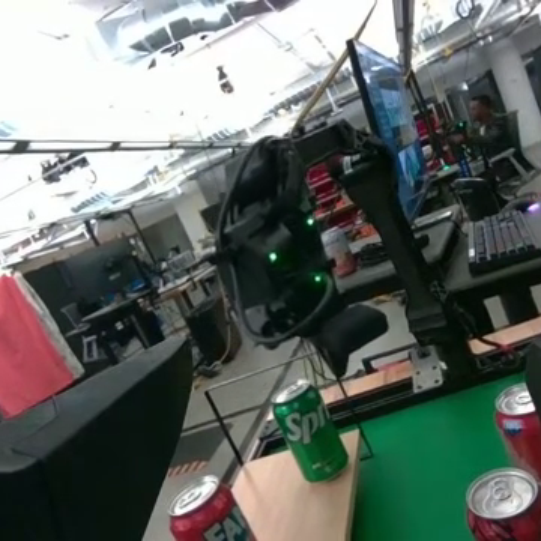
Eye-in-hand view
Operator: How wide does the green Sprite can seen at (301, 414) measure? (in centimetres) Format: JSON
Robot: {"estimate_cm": 6.2}
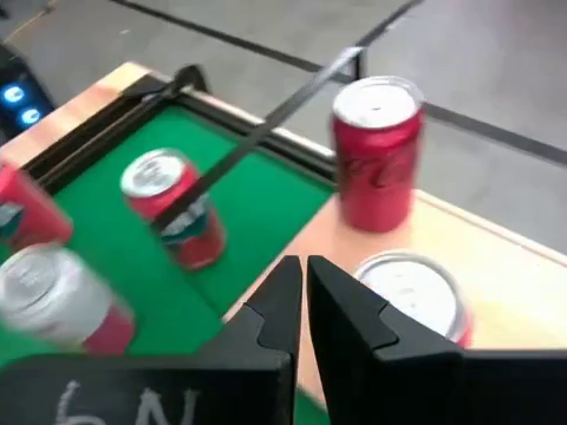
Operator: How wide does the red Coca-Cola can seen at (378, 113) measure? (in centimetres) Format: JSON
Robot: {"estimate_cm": 5.6}
